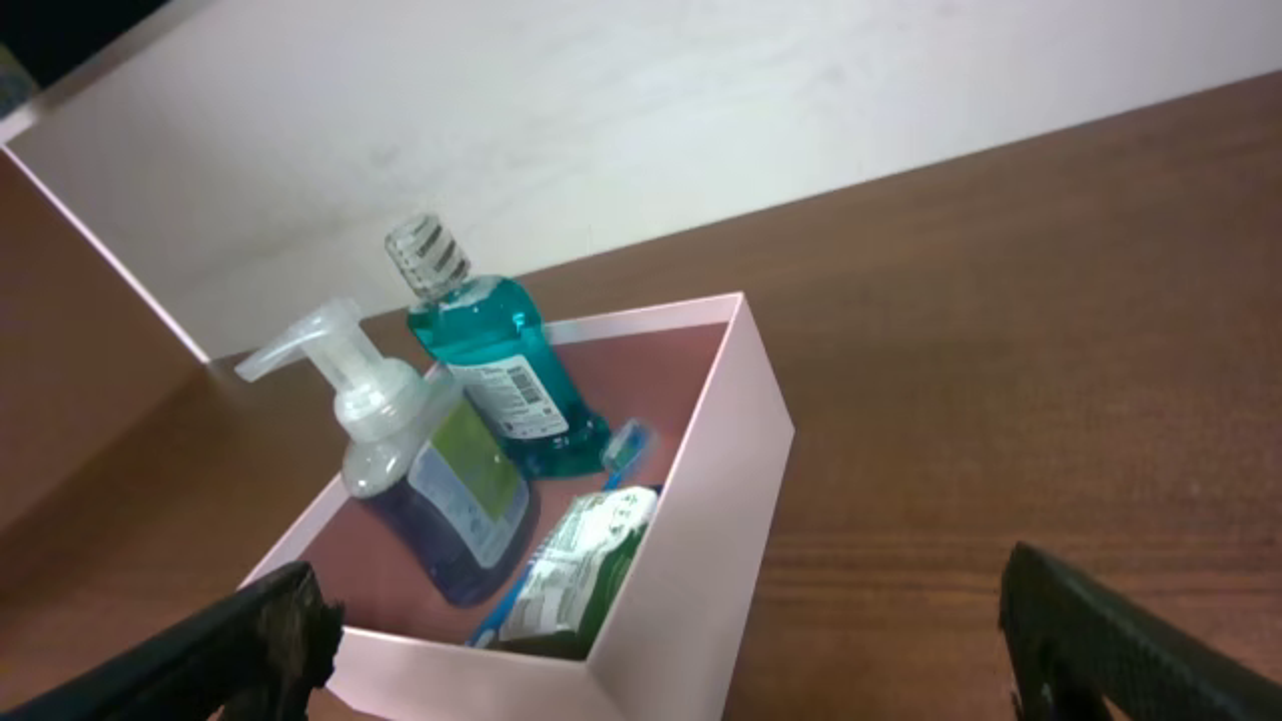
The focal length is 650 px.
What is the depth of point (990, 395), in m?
0.324
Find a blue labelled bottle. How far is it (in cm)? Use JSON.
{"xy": [473, 317], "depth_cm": 33.4}
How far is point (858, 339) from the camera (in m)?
0.404
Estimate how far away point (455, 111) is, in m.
0.646
